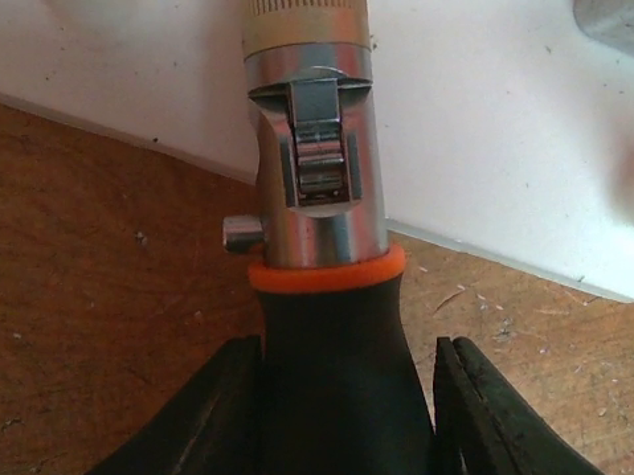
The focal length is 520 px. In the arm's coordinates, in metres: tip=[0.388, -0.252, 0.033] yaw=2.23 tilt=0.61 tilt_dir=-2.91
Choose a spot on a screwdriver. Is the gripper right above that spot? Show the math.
Screwdriver: at (344, 422)
Spot straight below the gripper: (350, 362)
Gap right in the picture ~ -0.006 m
Gap up in the picture ~ -0.004 m
Picture right, in the arm's axes = (cos(yaw), sin(yaw)) = (cos(2.23), sin(2.23)) = (-0.612, 0.790)
Picture up, in the arm's axes = (-sin(yaw), cos(yaw)) = (-0.790, -0.612)
Move = gap right * picture right + gap up * picture up = -0.006 * (-0.612, 0.790) + (-0.004) * (-0.790, -0.612) = (0.007, -0.002) m
New position = tip + move = (0.388, -0.252) + (0.007, -0.002) = (0.395, -0.254) m
Distance to move = sqrt(0.007**2 + (-0.002)**2) = 0.007 m
Lined up (within 0.02 m)? 0.007 < 0.02, so yes
